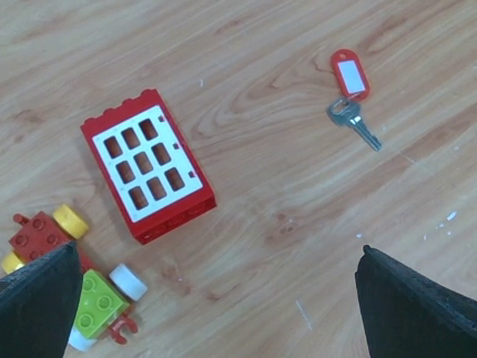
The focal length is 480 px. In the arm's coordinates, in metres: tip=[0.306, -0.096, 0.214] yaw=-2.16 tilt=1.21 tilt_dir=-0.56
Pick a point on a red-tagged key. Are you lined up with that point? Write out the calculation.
Red-tagged key: pixel (346, 63)
Going straight down, the gripper lands at: (244, 314)
Error right in the image: about 0.085 m
Error up in the image: about 0.197 m
Image right, in the arm's axes = (cos(yaw), sin(yaw)) = (cos(-2.16), sin(-2.16)) = (-0.556, -0.831)
Image up, in the arm's axes = (-sin(yaw), cos(yaw)) = (0.831, -0.556)
Move = error right * image right + error up * image up = 0.085 * (-0.556, -0.831) + 0.197 * (0.831, -0.556) = (0.116, -0.180) m
New position = tip + move = (0.306, -0.096) + (0.116, -0.180) = (0.422, -0.276) m
Distance to move = sqrt(0.116^2 + (-0.180)^2) = 0.214 m
Lined up (within 0.02 m)? 0.214 >= 0.02, so no
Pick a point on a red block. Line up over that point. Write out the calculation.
Red block: pixel (150, 169)
Going straight down, the gripper lands at: (244, 314)
Error right in the image: about -0.066 m
Error up in the image: about 0.099 m
Image right, in the arm's axes = (cos(yaw), sin(yaw)) = (cos(-2.16), sin(-2.16)) = (-0.556, -0.831)
Image up, in the arm's axes = (-sin(yaw), cos(yaw)) = (0.831, -0.556)
Move = error right * image right + error up * image up = -0.066 * (-0.556, -0.831) + 0.099 * (0.831, -0.556) = (0.119, 0.000) m
New position = tip + move = (0.306, -0.096) + (0.119, 0.000) = (0.425, -0.096) m
Distance to move = sqrt(0.119^2 + 0.000^2) = 0.119 m
Already lined up (within 0.02 m)? 0.119 >= 0.02, so no
